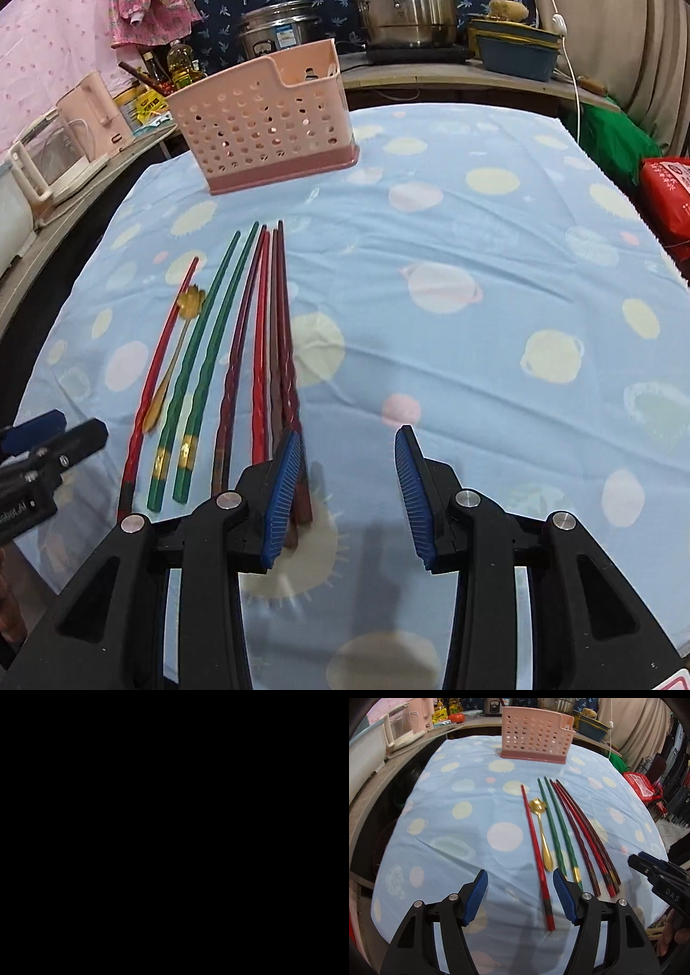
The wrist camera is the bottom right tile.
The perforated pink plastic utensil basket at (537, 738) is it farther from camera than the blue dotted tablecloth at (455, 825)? yes
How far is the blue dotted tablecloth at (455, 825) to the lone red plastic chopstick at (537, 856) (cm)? 12.4 cm
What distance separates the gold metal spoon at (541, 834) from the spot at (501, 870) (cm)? The distance is about 7.5 cm.
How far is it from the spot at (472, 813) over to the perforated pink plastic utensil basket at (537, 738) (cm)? About 24.0 cm.
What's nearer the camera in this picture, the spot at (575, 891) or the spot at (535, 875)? Looks like the spot at (575, 891).
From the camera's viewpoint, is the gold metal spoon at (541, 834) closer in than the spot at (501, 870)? no
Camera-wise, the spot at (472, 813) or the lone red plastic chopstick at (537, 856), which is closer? the lone red plastic chopstick at (537, 856)
